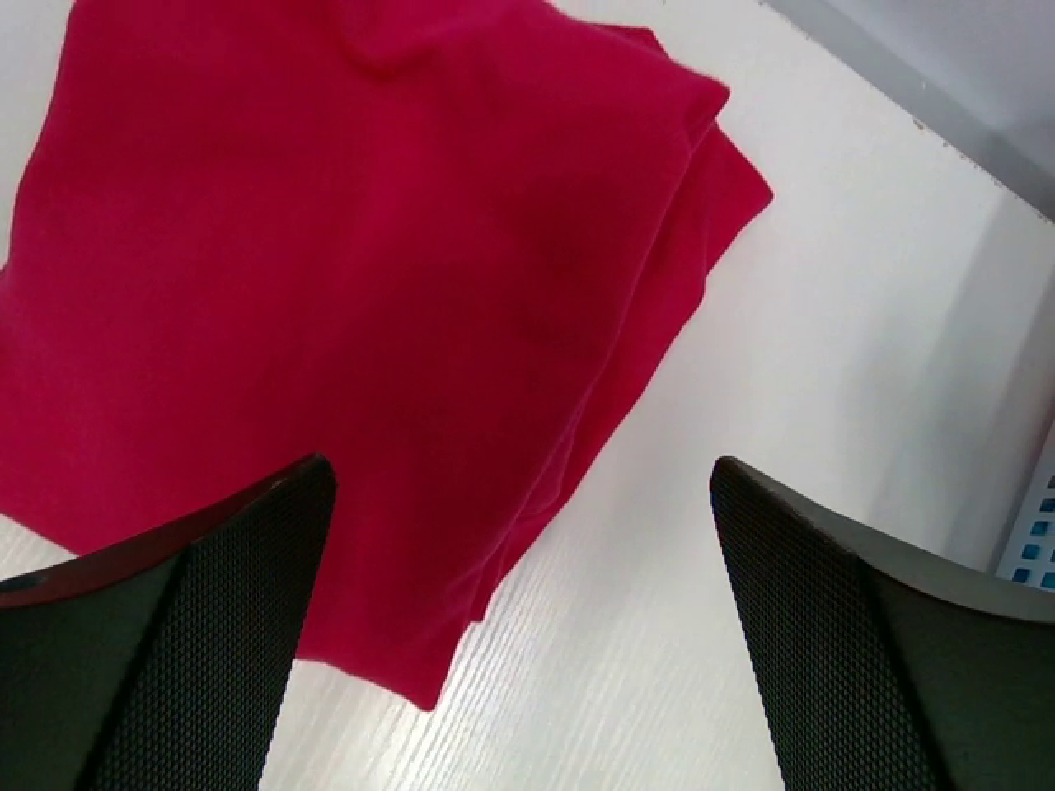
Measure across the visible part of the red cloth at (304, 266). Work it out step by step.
True size ≈ 18.9 cm
Endpoints: (38, 143), (623, 413)
Apparent size = √((623 − 38)² + (413 − 143)²) = 644 px
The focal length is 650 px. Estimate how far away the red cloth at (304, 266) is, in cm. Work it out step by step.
Distance from the camera = focal length × true size ÷ apparent size = 650 × 18.9 ÷ 644 = 19.1 cm
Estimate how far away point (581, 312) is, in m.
0.17
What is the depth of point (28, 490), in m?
0.18
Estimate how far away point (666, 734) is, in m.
0.24
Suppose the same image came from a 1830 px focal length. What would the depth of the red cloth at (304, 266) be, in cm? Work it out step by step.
Distance from the camera = focal length × true size ÷ apparent size = 1830 × 18.9 ÷ 644 = 53.7 cm
